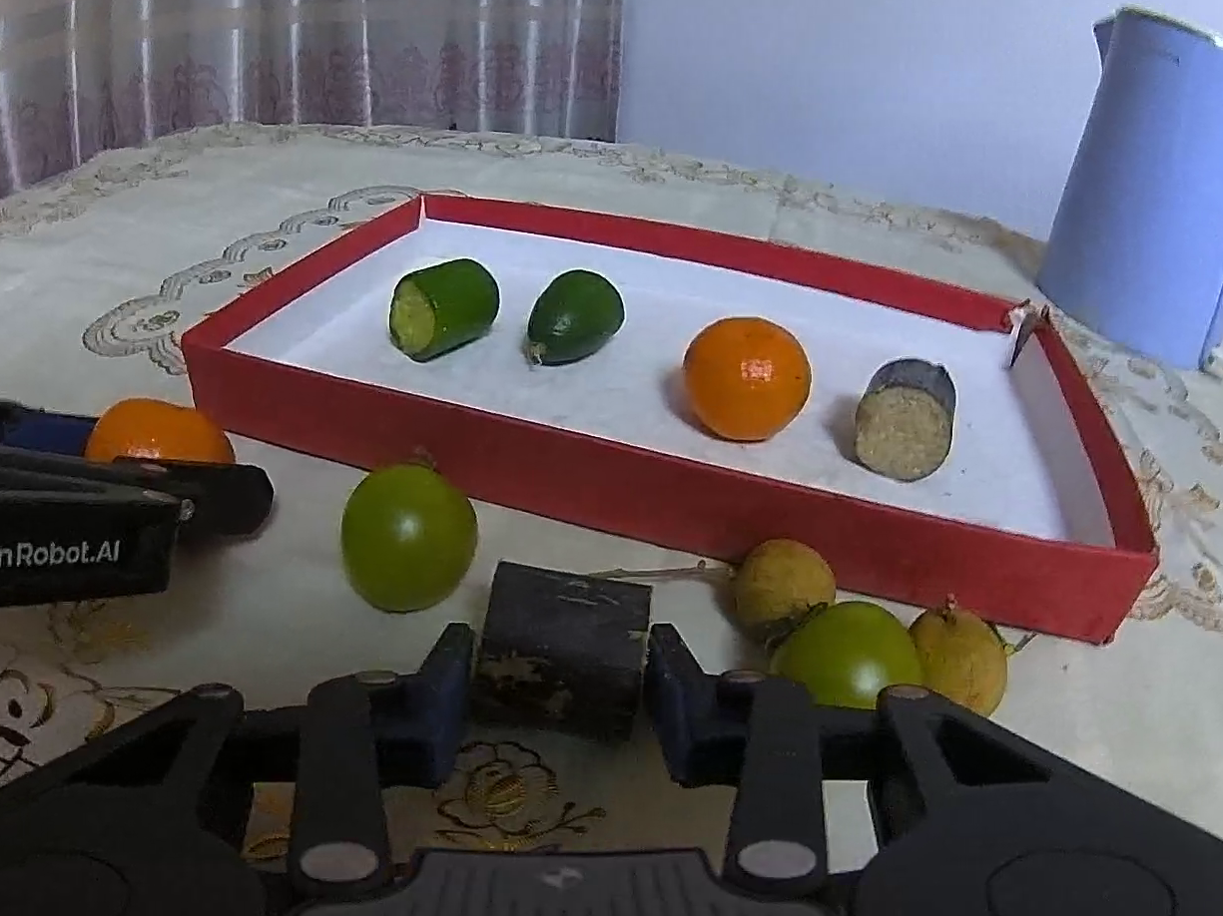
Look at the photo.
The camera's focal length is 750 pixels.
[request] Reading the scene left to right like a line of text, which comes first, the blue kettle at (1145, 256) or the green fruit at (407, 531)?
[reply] the green fruit
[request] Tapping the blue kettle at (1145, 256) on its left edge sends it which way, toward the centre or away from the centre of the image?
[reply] away from the centre
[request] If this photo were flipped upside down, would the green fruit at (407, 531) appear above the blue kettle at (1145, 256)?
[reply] yes
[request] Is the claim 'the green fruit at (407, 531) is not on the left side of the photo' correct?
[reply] no
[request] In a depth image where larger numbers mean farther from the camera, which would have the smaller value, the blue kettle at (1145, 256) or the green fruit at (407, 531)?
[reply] the green fruit
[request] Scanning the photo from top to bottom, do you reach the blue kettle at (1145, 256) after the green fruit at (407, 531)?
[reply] no
